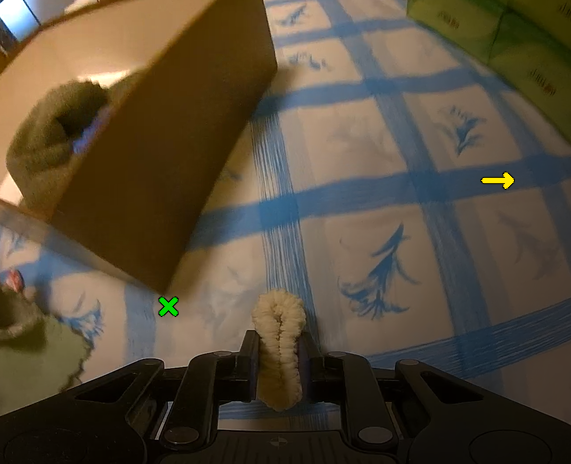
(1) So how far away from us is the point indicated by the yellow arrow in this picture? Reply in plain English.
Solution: The point indicated by the yellow arrow is at a depth of 21.1 centimetres.
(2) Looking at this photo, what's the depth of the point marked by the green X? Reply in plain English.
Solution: The estimated depth of the point marked by the green X from the camera is 20.3 centimetres.
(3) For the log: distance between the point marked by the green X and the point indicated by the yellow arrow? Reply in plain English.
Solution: The 3D distance between the point marked by the green X and the point indicated by the yellow arrow comes to 26.8 centimetres.
